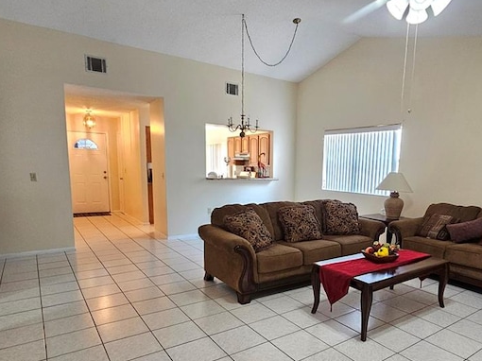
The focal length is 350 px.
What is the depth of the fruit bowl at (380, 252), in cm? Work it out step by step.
Endpoints: (362, 251), (398, 253)
Physical size ≈ 34.2 cm
Apparent size = √((398 − 362)² + (253 − 251)²) = 36 px
Depth = focal length × physical size / apparent size = 350 × 34.2 / 36 = 332.5 cm
